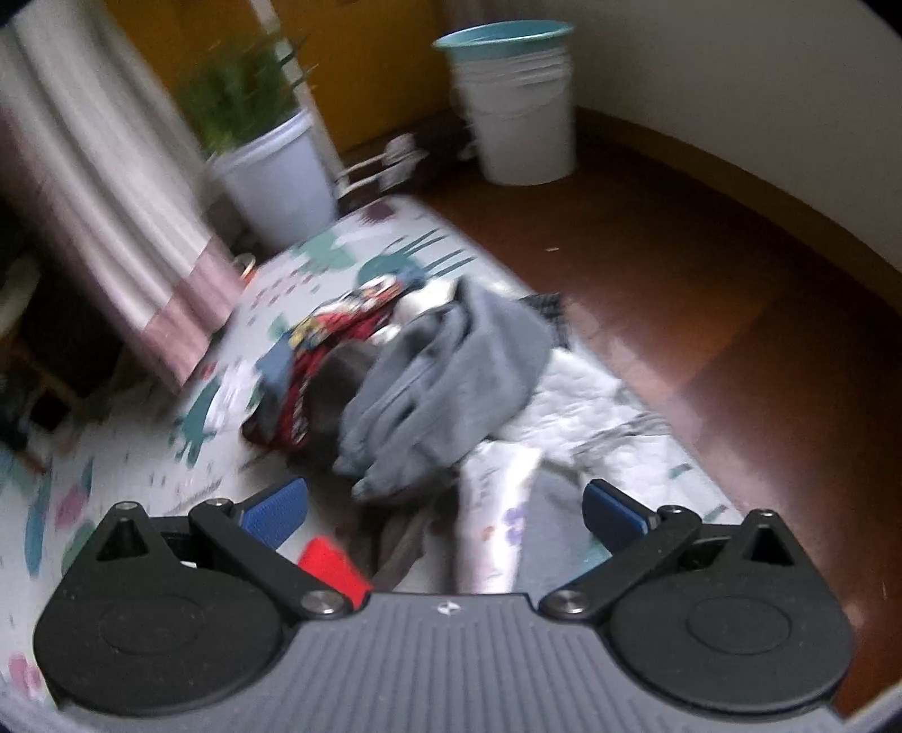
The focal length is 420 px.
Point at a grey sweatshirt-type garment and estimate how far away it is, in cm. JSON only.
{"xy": [465, 365], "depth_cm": 46.1}
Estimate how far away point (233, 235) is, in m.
1.243
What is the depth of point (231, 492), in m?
0.688
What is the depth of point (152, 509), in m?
0.709
